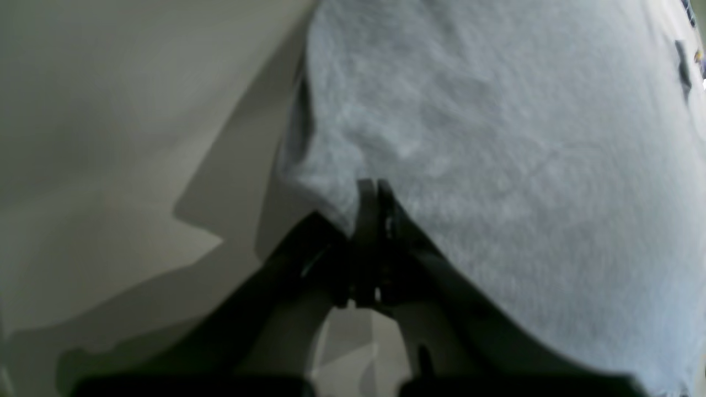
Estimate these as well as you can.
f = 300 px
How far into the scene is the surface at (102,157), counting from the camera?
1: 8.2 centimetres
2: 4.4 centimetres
1
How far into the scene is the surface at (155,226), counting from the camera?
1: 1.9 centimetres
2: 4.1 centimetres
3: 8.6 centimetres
3
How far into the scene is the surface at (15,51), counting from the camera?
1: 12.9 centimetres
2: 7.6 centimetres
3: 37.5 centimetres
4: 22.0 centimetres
2
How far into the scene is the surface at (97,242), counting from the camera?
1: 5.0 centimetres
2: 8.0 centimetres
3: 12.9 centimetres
2
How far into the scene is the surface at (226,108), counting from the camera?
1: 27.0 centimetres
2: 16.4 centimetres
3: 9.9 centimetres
3
